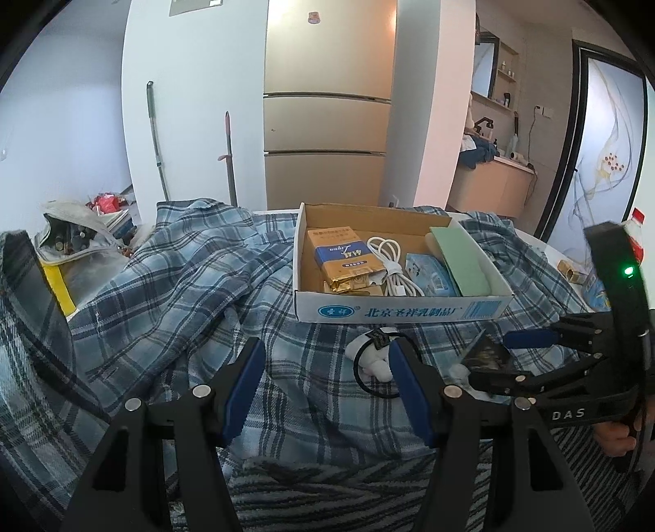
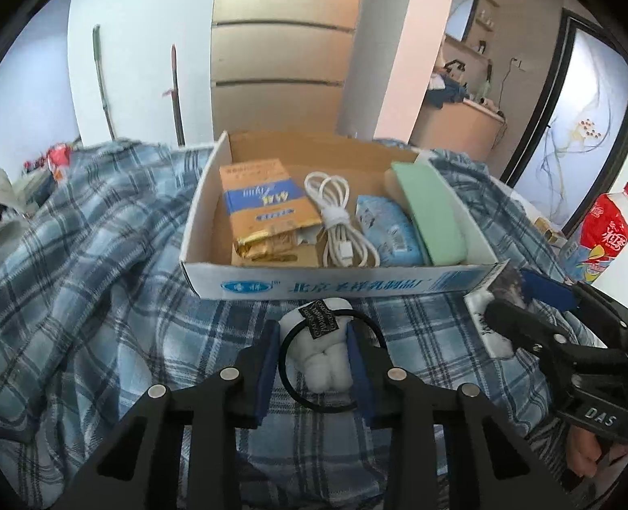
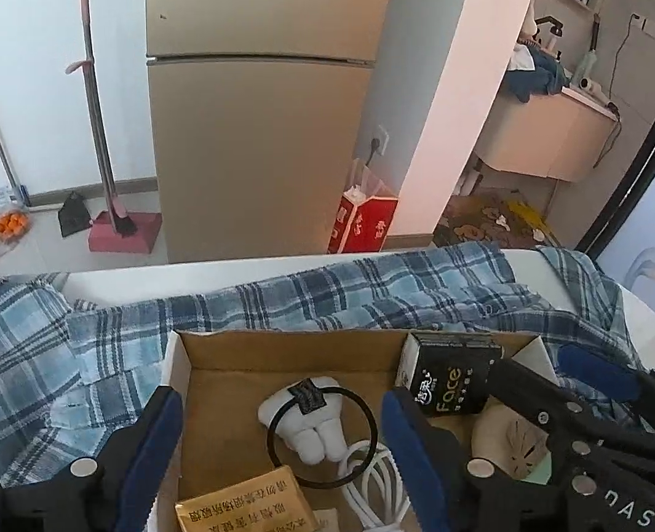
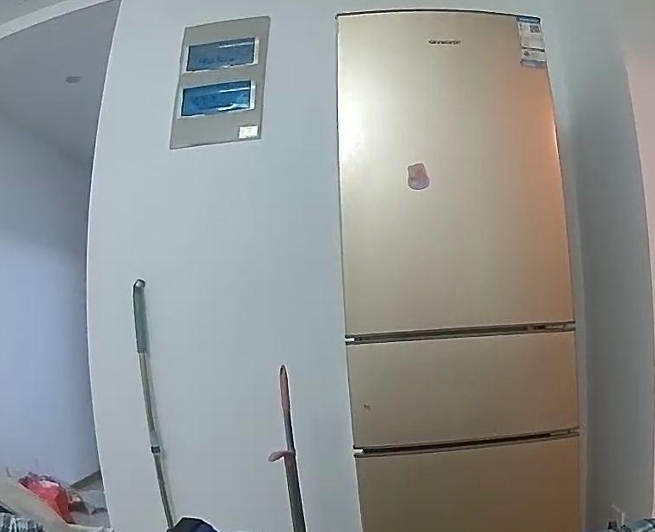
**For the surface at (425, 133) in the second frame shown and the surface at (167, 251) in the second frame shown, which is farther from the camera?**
the surface at (425, 133) in the second frame shown

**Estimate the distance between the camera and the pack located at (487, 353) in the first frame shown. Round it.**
about 19 centimeters

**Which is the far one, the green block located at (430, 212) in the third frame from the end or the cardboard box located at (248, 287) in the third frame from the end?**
the green block

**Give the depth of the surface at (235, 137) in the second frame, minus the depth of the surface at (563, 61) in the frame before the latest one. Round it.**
-117 centimeters

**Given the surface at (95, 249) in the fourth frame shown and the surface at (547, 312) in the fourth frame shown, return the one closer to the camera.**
the surface at (547, 312) in the fourth frame shown

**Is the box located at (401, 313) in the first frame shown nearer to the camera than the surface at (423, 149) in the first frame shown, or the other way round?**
the box located at (401, 313) in the first frame shown

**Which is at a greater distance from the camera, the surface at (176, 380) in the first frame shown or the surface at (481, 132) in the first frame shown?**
the surface at (481, 132) in the first frame shown

